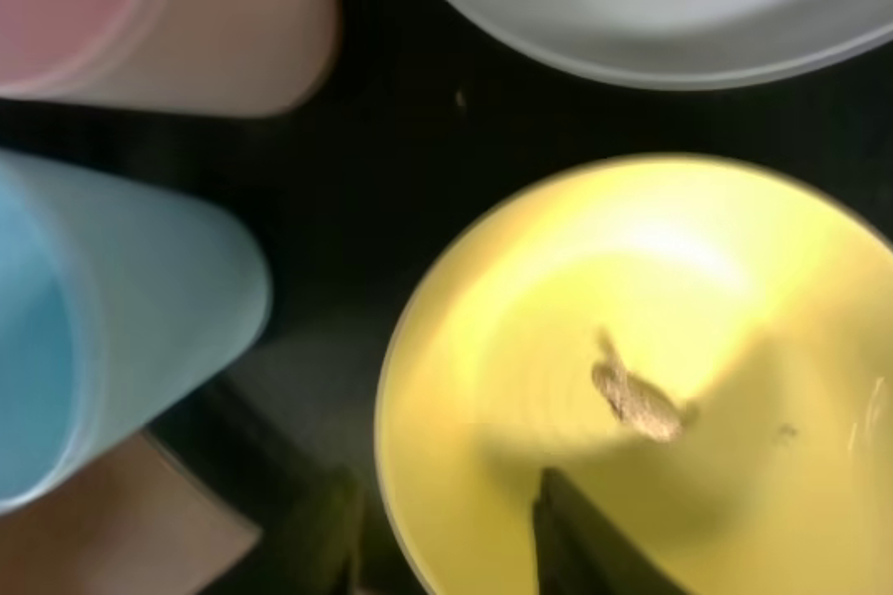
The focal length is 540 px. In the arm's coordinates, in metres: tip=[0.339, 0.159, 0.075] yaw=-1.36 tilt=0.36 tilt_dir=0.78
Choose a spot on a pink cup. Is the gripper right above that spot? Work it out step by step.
Pink cup: at (192, 57)
Going straight down, the gripper lands at: (489, 383)
Gap right in the picture ~ -0.053 m
Gap up in the picture ~ 0.080 m
Picture right, in the arm's axes = (cos(yaw), sin(yaw)) = (cos(-1.36), sin(-1.36)) = (0.209, -0.978)
Picture up, in the arm's axes = (-sin(yaw), cos(yaw)) = (0.978, 0.209)
Move = gap right * picture right + gap up * picture up = -0.053 * (0.209, -0.978) + 0.080 * (0.978, 0.209) = (0.067, 0.069) m
New position = tip + move = (0.339, 0.159) + (0.067, 0.069) = (0.406, 0.228) m
Length of the move = sqrt(0.067**2 + 0.069**2) = 0.096 m
Lined up (within 0.02 m)? 0.096 >= 0.02, so no
